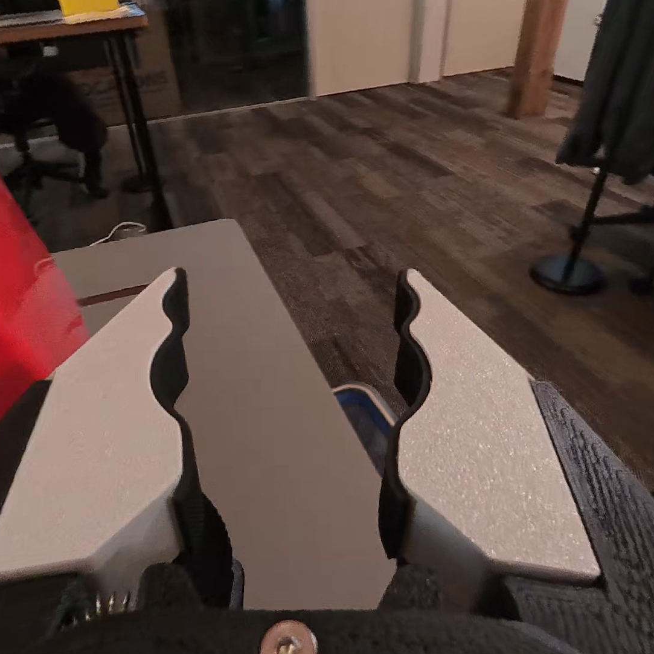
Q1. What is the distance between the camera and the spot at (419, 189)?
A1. 247.8 cm

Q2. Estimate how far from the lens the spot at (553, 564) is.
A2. 6.5 cm

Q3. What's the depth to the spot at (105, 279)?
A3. 66.5 cm

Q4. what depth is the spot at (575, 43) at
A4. 389.4 cm

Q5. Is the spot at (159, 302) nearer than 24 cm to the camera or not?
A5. Yes

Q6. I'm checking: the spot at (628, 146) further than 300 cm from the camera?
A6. No

